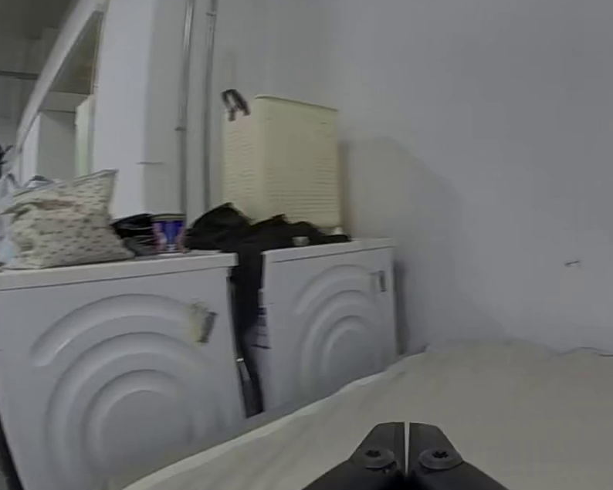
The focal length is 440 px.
depth at the spot at (534,460) = 57 cm.
depth at the spot at (187,292) = 95 cm.
depth at the spot at (53,361) = 74 cm.
depth at the spot at (356,259) = 134 cm.
depth at the spot at (481,285) = 137 cm.
depth at the spot at (167,209) = 184 cm.
the spot at (153,318) camera depth = 89 cm.
